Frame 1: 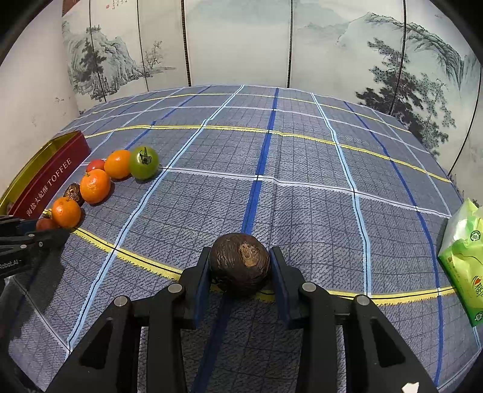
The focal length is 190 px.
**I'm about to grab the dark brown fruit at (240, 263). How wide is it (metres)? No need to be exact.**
0.03

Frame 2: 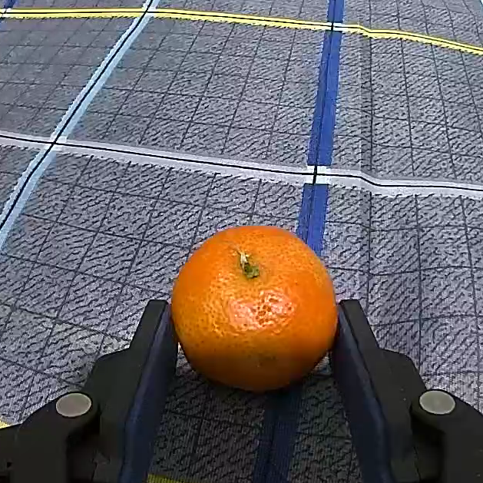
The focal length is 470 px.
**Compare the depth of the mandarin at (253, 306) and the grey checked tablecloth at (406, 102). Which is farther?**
grey checked tablecloth

